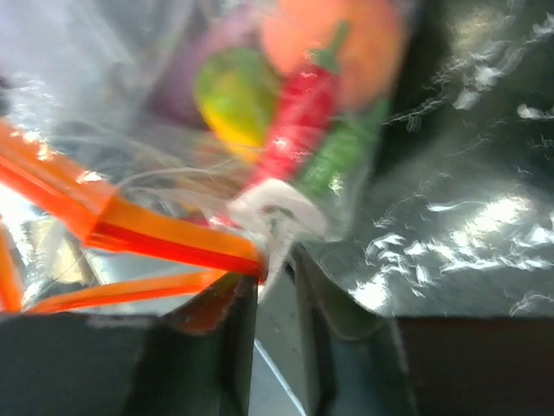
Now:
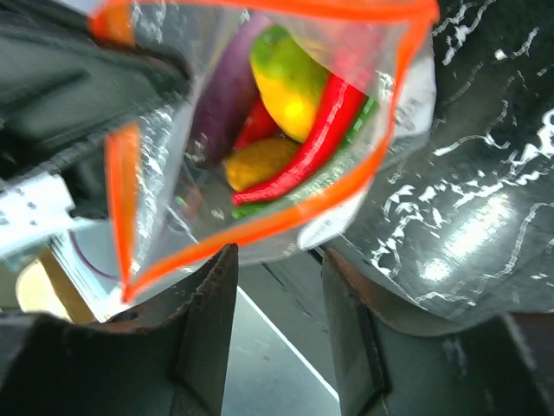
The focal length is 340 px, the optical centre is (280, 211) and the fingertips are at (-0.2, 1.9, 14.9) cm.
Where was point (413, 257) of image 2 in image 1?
[388, 307]
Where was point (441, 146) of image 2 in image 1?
[436, 201]
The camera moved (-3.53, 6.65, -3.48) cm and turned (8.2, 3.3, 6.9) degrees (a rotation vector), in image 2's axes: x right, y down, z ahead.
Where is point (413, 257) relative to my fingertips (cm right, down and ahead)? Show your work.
Match in image 1: (388, 307)
Lens distortion: small
Without the rotation = (388, 307) rotated by (-8.2, -3.3, -6.9) degrees = (386, 346)
Shift in y = 346 - 257 = 89 px
Pixels from centre = 346 - 211 = 135 px
Depth = (focal length · move down - pixels from centre · move ahead) / shift = (340 · 6.65 - 135 · (-3.48)) / 89 = (2261 - (-469.8)) / 89 = 2730.8 / 89 = 30.7 cm
Right of the camera = (x - centre x) · depth / focal length = (413 - 280) · 30.7 / 340 = 12.0 cm
Down from the camera = (y - centre y) · depth / focal length = (257 - 211) · 30.7 / 340 = 4.2 cm
From the fingertips = (right, down, depth) - fingertips = (12.0, 4.2, 30.7) - (-0.2, 1.9, 14.9) = (12.2, 2.3, 15.8) cm
Between the fingers? no
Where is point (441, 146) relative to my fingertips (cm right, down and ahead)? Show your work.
Match in image 1: (436, 201)
Lens distortion: small
Without the rotation = (436, 201) rotated by (-8.2, -3.3, -6.9) degrees = (414, 232)
Shift in y = 232 - 146 = 86 px
Pixels from centre = 232 - 211 = 21 px
Depth = (focal length · move down - pixels from centre · move ahead) / shift = (340 · 6.65 - 21 · (-3.48)) / 86 = (2261 - (-73.08)) / 86 = 2334.08 / 86 = 27.1 cm
Right of the camera ≈ 13.0 cm
Down from the camera ≈ -5.2 cm
From the fingertips = (right, down, depth) - fingertips = (13.0, -5.2, 27.1) - (-0.2, 1.9, 14.9) = (13.2, -7.1, 12.2) cm
Between the fingers? no
